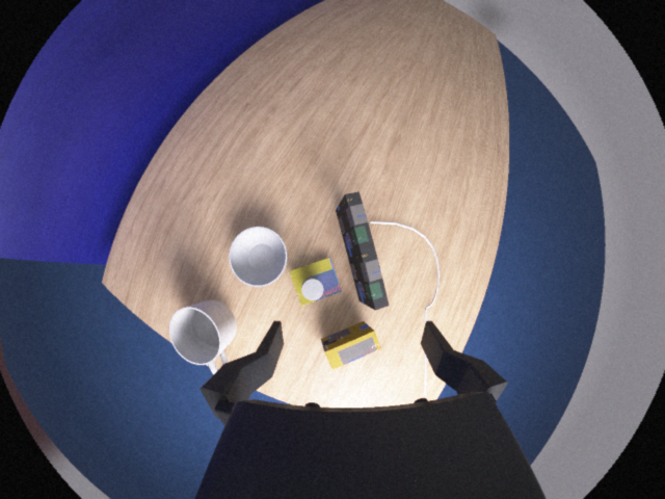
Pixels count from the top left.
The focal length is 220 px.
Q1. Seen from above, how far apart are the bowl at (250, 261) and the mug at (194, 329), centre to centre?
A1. Approx. 14 centimetres

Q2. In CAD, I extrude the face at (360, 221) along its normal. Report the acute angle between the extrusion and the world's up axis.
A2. Approx. 1°

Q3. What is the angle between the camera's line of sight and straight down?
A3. Approx. 9°

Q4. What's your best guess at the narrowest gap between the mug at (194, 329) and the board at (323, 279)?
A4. Approx. 11 centimetres

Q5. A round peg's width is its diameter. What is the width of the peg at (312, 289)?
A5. Approx. 3 centimetres

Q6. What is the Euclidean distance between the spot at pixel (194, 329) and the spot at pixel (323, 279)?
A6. Approx. 23 centimetres

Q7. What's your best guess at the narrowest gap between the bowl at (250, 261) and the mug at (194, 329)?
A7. Approx. 6 centimetres

